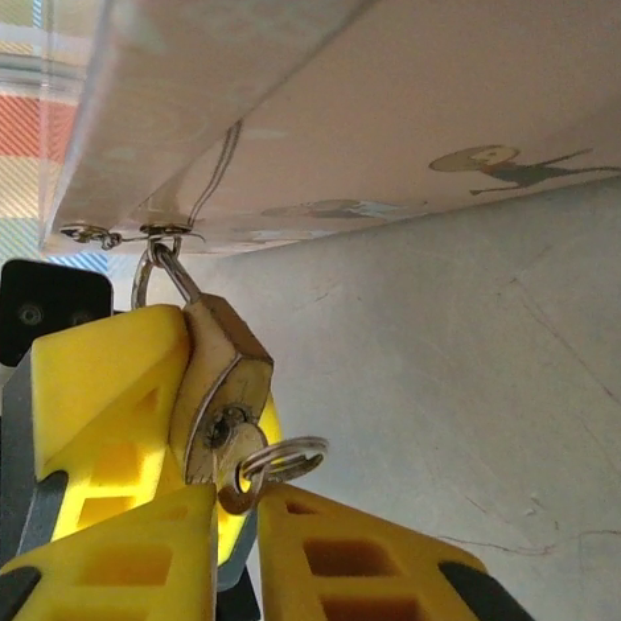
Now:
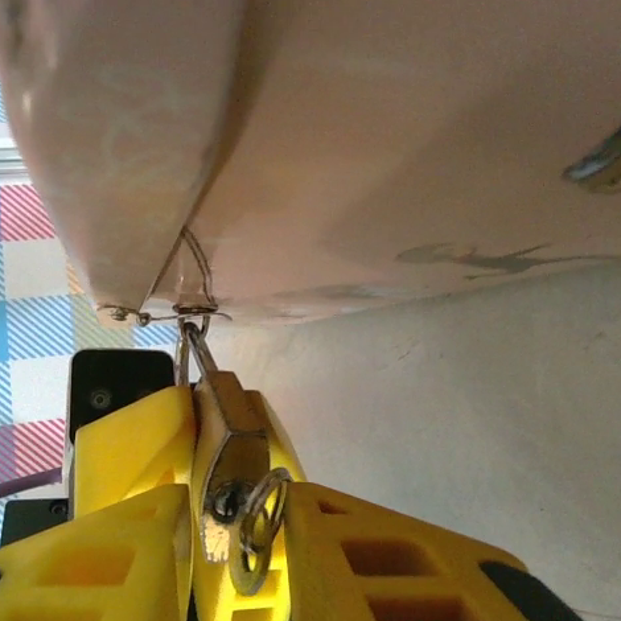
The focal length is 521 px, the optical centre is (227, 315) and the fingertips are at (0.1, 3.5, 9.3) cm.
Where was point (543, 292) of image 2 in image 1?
[466, 236]
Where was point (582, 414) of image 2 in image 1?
[485, 358]
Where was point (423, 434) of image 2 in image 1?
[332, 376]
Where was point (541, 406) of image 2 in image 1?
[448, 350]
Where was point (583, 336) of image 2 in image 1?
[497, 281]
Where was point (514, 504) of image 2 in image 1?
[411, 443]
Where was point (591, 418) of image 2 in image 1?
[493, 362]
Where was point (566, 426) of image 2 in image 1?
[469, 369]
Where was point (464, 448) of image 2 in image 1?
[370, 390]
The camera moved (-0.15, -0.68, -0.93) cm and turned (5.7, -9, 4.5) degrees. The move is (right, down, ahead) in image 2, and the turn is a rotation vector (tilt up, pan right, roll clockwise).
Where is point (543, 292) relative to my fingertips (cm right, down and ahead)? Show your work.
Same point in image 1: (466, 236)
Lens distortion: small
Without the rotation = (466, 236) rotated by (-5.7, 9, -4.5) degrees = (564, 261)
Shift in y = 261 - 292 = -31 px
Pixels from centre = 261 - 315 = -54 px
Depth = (focal length * move down - pixels from centre * move ahead) / shift = (521 * (-0.68) - (-54) * (-0.93)) / (-31) = (-354.28 - 50.22) / (-31) = -404.5 / (-31) = 13.0 cm
Right of the camera = (x - centre x) * depth / focal length = (543 - 227) * 13.0 / 521 = 7.9 cm
Down from the camera = (y - centre y) * depth / focal length = (292 - 315) * 13.0 / 521 = -0.6 cm
From the fingertips = (right, down, depth) - fingertips = (7.9, -0.6, 13.0) - (0.1, 3.5, 9.3) = (7.8, -4.1, 3.7) cm
If I closed now, would that point be between the fingertips? no
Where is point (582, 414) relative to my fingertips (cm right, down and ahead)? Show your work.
Same point in image 1: (485, 358)
Lens distortion: small
Without the rotation = (485, 358) rotated by (-5.7, 9, -4.5) degrees = (606, 392)
Shift in x = 606 - 582 = 24 px
Pixels from centre = 606 - 227 = 379 px
Depth = (focal length * move right - pixels from centre * move ahead) / shift = (521 * (-0.15) - 379 * (-0.93)) / 24 = (-78.15 - (-352.47)) / 24 = 274.32 / 24 = 11.4 cm
Right of the camera = (x - centre x) * depth / focal length = (582 - 227) * 11.4 / 521 = 7.8 cm
Down from the camera = (y - centre y) * depth / focal length = (414 - 315) * 11.4 / 521 = 2.2 cm
From the fingertips = (right, down, depth) - fingertips = (7.8, 2.2, 11.4) - (0.1, 3.5, 9.3) = (7.7, -1.3, 2.1) cm
If I closed now, would that point be between the fingertips? no
